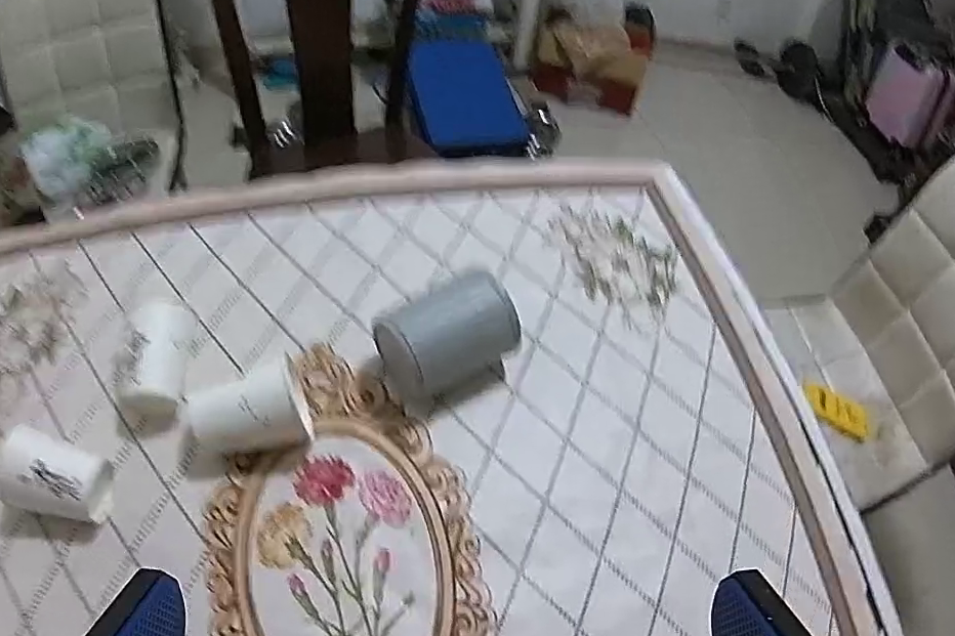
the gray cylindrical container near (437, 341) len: 11.7 cm
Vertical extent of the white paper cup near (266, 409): 6.8 cm
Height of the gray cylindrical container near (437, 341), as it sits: 7.8 cm
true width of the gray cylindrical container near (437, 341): 7.5 cm
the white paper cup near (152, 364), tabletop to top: 6.1 cm
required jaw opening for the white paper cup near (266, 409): 5.5 cm
